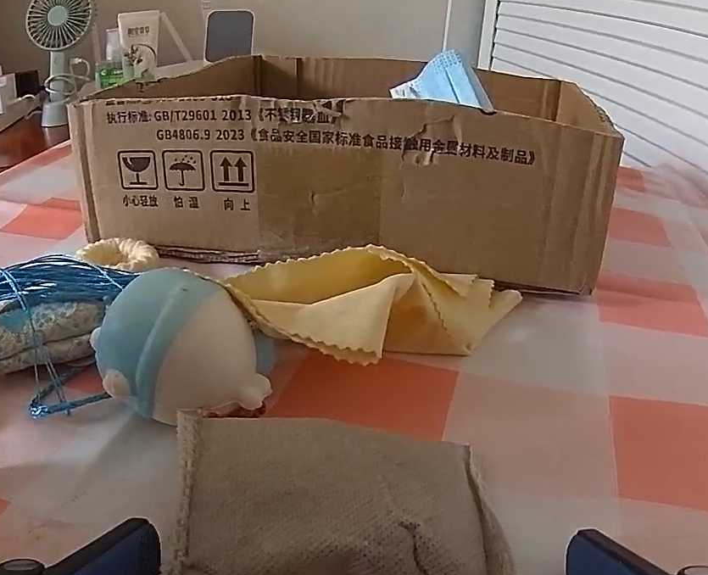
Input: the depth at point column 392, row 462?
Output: 0.154 m.
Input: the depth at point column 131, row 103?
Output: 0.272 m.
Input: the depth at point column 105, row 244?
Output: 0.290 m.
